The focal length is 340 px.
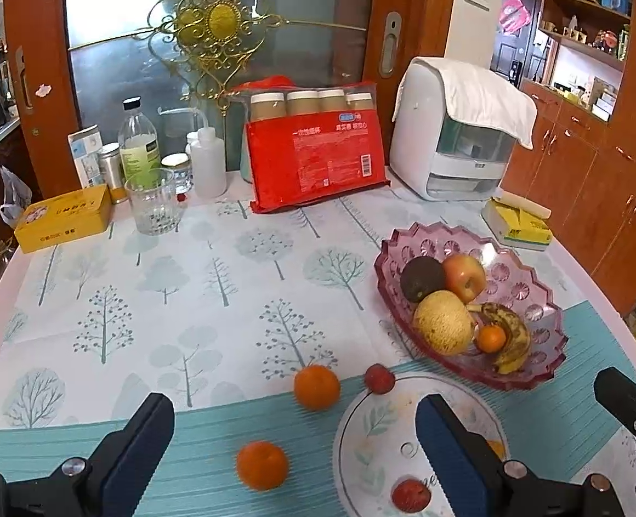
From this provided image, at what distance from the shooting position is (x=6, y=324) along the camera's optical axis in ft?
1.058

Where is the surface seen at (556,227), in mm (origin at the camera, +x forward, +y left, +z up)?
(1766, -1529, 256)

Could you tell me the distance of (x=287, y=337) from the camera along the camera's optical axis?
378 mm

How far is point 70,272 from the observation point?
41.6 centimetres

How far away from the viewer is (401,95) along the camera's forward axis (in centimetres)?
64.7

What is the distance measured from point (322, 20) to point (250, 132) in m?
0.336

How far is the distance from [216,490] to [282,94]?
21.66 inches

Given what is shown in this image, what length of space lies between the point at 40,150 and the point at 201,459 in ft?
2.231

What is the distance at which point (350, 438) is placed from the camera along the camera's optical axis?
0.292 metres

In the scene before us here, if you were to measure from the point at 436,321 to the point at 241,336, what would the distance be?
0.216m

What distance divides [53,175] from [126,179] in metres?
0.215

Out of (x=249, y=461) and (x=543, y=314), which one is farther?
(x=543, y=314)

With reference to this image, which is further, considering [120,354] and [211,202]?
[211,202]

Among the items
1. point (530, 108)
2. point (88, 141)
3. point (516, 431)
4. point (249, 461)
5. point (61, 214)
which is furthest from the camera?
point (530, 108)

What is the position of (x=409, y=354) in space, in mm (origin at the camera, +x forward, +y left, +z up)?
(378, -110, -111)

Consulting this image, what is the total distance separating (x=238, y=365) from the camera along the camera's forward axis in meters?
0.341

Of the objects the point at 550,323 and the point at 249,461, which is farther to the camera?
the point at 550,323

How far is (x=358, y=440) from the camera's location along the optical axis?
291 millimetres

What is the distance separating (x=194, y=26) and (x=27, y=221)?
469mm

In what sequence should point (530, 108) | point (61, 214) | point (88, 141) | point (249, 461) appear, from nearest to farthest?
point (249, 461) < point (61, 214) < point (88, 141) < point (530, 108)

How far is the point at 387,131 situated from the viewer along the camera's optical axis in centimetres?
74.7

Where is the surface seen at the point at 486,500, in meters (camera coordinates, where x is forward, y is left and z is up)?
(0.057, -0.042, -0.054)

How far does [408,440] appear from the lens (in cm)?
29.4
